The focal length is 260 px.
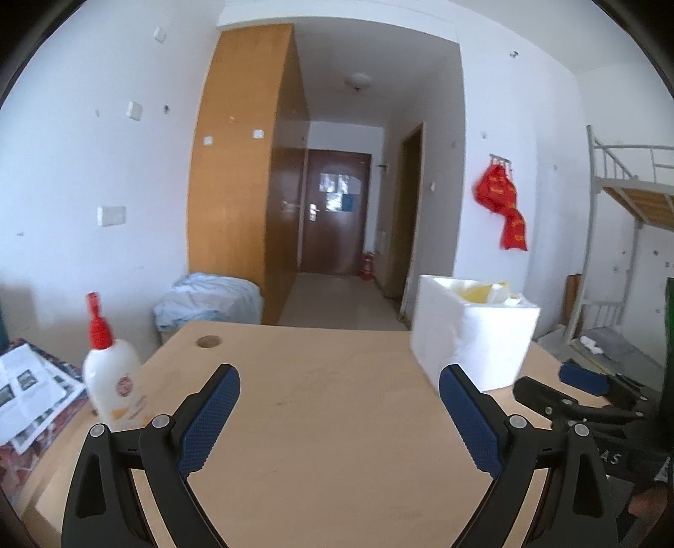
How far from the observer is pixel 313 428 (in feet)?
0.995

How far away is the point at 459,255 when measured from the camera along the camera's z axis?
1581 mm

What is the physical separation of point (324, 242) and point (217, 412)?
4049 millimetres

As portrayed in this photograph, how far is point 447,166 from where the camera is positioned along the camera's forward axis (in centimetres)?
164.8

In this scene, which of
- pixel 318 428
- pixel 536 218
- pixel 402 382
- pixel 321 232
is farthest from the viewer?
pixel 321 232

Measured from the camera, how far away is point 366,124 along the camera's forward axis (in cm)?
344.1

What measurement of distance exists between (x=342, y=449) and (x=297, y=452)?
54 mm

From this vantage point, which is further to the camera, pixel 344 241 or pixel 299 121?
pixel 344 241

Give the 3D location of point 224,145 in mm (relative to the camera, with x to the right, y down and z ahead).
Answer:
(-742, -963, 1372)

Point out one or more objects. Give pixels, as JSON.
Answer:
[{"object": "red nozzle", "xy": [101, 334]}]

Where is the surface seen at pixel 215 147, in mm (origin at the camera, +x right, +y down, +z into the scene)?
(-813, -961, 1367)

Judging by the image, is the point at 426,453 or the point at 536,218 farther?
the point at 536,218

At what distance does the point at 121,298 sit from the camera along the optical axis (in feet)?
2.986

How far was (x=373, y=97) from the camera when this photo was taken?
2441mm

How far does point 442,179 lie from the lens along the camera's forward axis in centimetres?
174.3

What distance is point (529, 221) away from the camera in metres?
1.522

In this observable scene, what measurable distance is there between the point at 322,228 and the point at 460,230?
2.730 metres

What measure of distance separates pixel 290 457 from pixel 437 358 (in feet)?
0.925
